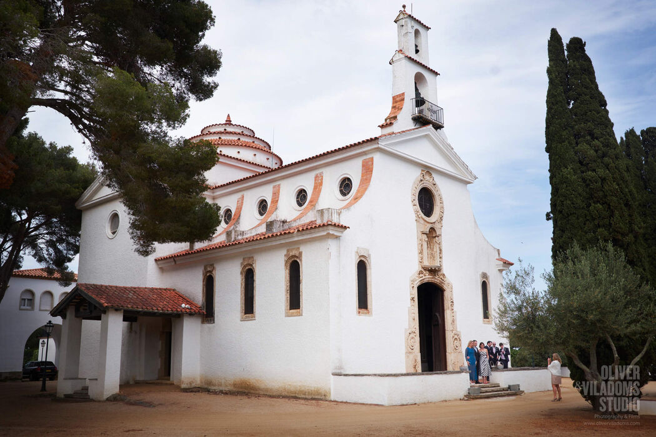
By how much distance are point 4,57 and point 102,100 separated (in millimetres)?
1986

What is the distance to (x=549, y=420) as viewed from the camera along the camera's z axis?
12.2 m

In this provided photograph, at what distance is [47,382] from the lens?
3041 centimetres

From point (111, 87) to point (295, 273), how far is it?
8430 millimetres

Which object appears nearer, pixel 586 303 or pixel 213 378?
pixel 586 303

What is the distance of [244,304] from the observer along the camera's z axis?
64.8ft

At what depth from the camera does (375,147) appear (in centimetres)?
1894

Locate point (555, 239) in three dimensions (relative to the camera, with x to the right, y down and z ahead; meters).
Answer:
(6.05, 0.56, 14.98)

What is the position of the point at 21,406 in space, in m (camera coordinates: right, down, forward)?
(-9.10, 5.57, 16.75)

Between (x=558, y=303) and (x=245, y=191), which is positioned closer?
(x=558, y=303)

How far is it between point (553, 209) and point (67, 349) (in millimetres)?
16458

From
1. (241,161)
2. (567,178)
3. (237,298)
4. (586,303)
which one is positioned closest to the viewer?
(586,303)

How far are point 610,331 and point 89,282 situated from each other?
22.5m

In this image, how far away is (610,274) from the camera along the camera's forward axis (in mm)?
12477

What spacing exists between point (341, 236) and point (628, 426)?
9032 mm

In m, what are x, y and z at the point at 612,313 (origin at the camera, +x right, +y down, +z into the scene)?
(5.76, 1.92, 11.42)

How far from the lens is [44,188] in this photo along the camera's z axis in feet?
76.4

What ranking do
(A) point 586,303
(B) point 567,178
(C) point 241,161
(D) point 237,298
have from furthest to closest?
(C) point 241,161 → (D) point 237,298 → (B) point 567,178 → (A) point 586,303

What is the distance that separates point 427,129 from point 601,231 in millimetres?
8578

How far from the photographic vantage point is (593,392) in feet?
41.7

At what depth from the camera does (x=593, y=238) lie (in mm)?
14133

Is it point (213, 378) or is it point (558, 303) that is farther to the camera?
point (213, 378)

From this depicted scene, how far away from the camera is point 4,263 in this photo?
25125 millimetres
